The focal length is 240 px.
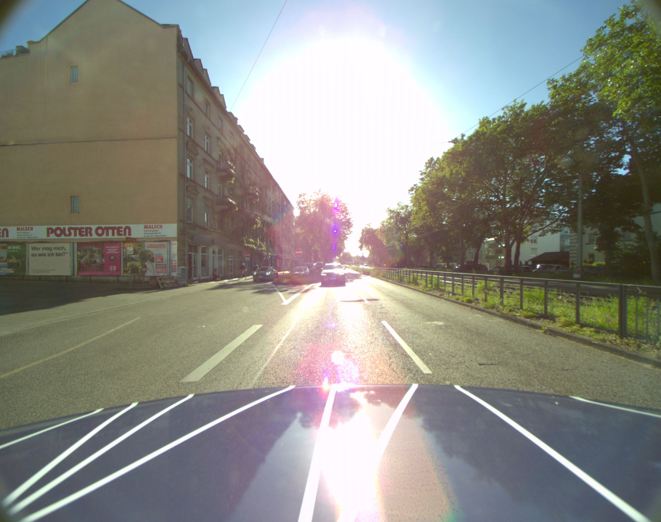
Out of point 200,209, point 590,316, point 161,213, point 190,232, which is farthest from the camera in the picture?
point 200,209

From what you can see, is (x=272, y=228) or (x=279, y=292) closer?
(x=279, y=292)

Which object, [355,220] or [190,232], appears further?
[355,220]

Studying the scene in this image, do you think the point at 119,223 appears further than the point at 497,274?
No

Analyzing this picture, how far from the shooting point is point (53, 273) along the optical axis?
1888 centimetres

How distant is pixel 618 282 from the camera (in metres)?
17.3

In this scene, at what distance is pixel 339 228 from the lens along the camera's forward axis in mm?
54499

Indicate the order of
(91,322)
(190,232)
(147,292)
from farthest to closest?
(190,232), (147,292), (91,322)

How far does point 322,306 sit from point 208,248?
17.9 meters

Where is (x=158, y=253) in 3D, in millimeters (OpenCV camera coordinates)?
(-12690, -513, 17862)

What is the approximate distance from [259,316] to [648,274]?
28.0 meters

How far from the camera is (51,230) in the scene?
19065 mm

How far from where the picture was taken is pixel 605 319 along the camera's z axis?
4.90 m

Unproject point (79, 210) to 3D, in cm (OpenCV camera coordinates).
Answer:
(-1928, -385, 1877)

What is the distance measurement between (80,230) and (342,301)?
21.8 metres

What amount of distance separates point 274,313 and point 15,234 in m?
25.9

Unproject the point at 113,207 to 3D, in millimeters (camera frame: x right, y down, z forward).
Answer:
(-16398, -4027, 18432)

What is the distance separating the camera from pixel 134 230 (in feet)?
59.9

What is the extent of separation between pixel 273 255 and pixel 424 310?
4063 centimetres

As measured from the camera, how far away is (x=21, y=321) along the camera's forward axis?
25.7 ft

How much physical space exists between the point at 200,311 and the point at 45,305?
7.01m

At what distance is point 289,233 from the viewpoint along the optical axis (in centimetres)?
6161

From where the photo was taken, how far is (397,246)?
78779 mm
